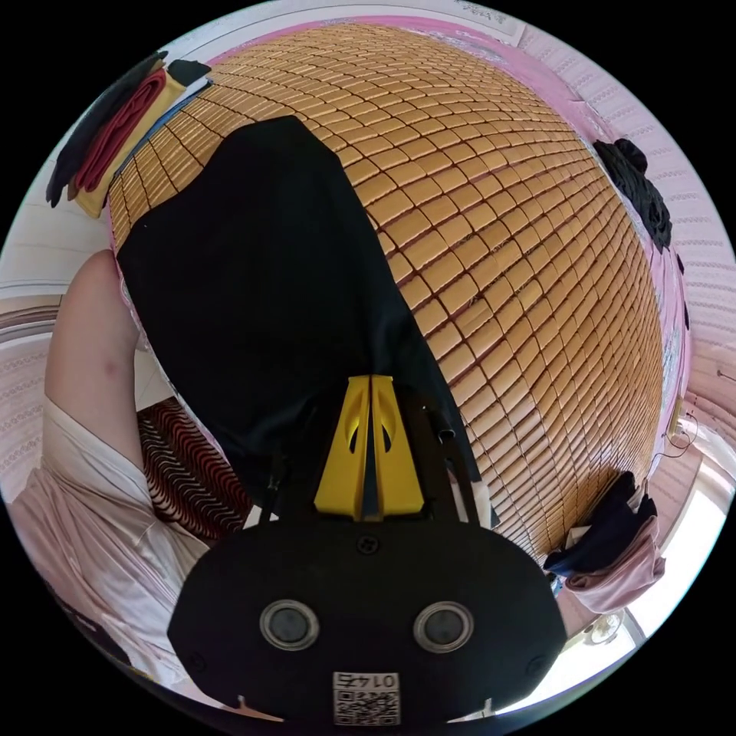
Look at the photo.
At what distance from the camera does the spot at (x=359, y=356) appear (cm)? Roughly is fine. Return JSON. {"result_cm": 17}
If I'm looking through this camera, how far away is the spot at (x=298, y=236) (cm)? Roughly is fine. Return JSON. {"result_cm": 14}
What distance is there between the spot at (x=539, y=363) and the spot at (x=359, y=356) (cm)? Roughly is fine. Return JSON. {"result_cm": 21}
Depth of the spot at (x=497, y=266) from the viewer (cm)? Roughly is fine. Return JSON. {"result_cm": 17}
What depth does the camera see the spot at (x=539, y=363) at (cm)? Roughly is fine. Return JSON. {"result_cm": 20}
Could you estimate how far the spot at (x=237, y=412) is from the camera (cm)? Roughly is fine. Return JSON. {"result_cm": 17}
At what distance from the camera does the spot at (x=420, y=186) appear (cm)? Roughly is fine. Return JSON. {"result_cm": 15}
